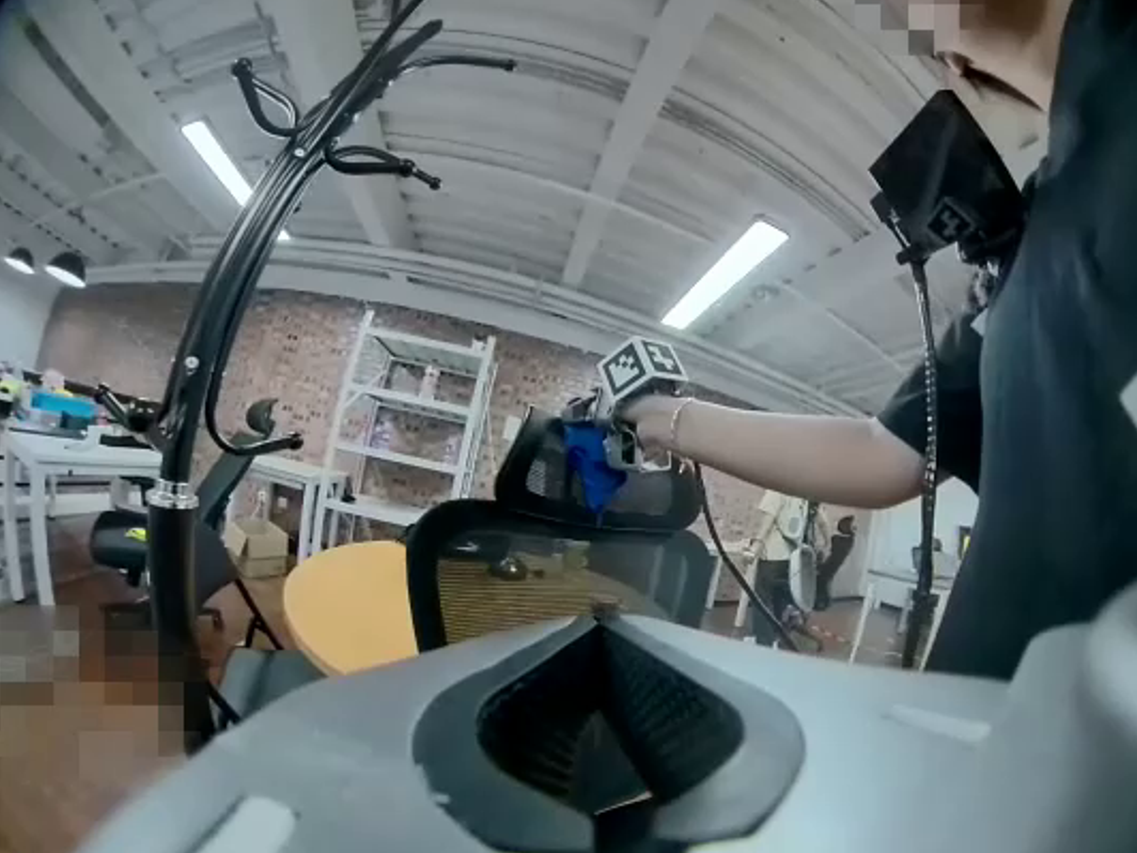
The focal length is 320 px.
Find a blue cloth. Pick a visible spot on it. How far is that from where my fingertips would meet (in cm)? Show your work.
Where the fingertips would meet: at (611, 601), depth ~ 11.0 cm
Blue cloth: at (584, 439), depth ~ 45.5 cm
Ahead = object depth - fingertip depth = 45.5 - 11.0 = 34.5 cm
Right of the fingertips ~ -1.5 cm
Down from the fingertips ~ -7.3 cm
Straight-line distance = sqrt(ahead**2 + right**2 + down**2) = sqrt(34.5**2 + (-1.5)**2 + (-7.3)**2) = 35.3 cm
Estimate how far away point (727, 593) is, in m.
3.444
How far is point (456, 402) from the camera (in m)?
2.837
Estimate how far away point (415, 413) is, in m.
2.723
